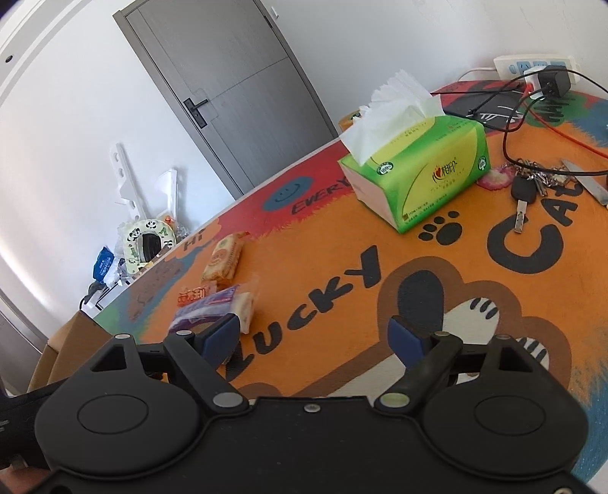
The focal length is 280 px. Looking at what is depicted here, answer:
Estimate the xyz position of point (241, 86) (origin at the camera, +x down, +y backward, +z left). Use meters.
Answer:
(-1.054, -1.568, 0.450)

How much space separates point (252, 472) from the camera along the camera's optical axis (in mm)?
37

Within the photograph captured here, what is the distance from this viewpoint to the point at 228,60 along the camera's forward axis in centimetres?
145.7

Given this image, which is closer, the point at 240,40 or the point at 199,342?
the point at 199,342

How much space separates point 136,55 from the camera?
1.23 m

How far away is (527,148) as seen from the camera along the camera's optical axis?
0.794 ft

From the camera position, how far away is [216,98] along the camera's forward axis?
5.102ft

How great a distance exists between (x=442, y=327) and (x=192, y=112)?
1.87m

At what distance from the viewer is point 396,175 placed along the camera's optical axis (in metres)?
0.22

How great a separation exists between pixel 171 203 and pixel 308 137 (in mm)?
1025

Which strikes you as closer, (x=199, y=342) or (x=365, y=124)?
(x=199, y=342)

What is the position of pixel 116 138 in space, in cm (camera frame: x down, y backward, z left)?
(-74.5, -144.7, 130.0)

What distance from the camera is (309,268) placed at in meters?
0.28

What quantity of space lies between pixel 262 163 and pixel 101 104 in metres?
1.25

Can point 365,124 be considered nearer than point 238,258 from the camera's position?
Yes

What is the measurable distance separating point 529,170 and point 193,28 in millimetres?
1965

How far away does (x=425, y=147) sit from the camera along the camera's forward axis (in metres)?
0.22

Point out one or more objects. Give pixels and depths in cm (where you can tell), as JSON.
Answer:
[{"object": "power strip", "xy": [532, 67]}, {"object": "purple cake", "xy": [217, 308], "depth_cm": 24.1}]
